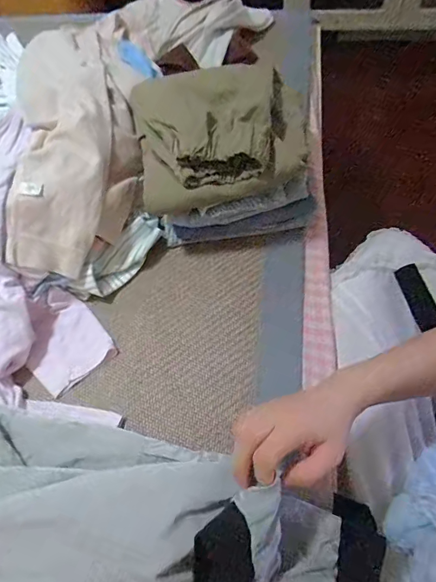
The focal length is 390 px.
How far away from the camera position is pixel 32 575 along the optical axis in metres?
0.36

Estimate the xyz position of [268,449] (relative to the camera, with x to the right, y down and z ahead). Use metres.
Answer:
(0.042, 0.134, 0.332)

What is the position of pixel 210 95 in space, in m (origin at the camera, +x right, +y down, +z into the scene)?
(-0.011, -0.266, 0.535)

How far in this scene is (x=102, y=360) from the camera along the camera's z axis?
519mm

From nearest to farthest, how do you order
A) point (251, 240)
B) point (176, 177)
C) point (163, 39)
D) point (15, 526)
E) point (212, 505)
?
point (212, 505), point (15, 526), point (176, 177), point (251, 240), point (163, 39)

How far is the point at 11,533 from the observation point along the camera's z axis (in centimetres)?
38.3

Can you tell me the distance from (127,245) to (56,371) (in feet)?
0.66

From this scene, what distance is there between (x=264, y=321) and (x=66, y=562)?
1.100 feet

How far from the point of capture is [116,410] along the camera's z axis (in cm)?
48.4

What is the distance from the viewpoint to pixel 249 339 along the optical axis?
51.7 cm

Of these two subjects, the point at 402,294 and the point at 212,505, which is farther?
the point at 402,294

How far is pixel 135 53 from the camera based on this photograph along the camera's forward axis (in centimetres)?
64.9

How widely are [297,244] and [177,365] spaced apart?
0.821ft

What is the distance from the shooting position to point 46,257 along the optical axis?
20.50 inches

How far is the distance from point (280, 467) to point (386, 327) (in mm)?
271

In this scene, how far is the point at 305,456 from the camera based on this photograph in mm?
334

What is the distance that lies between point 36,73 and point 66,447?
0.58 m

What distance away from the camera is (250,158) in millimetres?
480

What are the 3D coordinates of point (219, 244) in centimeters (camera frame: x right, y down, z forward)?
(0.2, -7.0, 59.2)

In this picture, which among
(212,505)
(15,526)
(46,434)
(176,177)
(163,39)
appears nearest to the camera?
(212,505)

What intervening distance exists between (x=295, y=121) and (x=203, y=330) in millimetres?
326

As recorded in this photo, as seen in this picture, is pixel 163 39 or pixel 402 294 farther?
pixel 163 39

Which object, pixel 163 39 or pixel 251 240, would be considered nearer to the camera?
pixel 251 240
